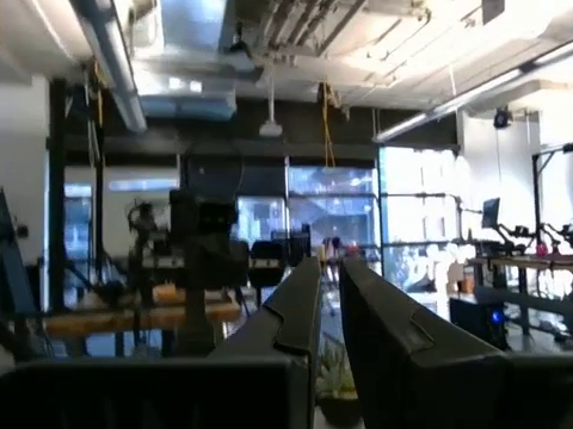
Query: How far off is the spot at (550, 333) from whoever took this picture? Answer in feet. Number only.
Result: 11.1
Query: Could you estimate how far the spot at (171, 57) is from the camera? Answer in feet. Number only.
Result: 11.8
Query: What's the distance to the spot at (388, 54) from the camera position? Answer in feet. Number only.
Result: 12.2
